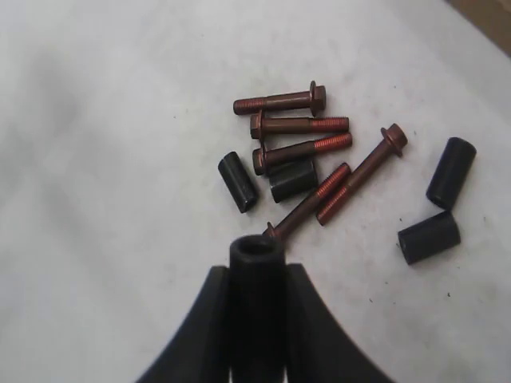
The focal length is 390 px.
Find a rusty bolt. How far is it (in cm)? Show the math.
Pixel: (263, 127)
Opposite edges: (250, 124), (348, 124)
Size in pixels = 348 - 250 = 98 px
Actual size ≈ 6.8 cm
Depth = focal length * actual size / size in pixels = 390 * 6.8 / 98 = 27.1 cm
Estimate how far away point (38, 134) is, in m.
0.326
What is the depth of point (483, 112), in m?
0.249
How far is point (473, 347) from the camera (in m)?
0.230
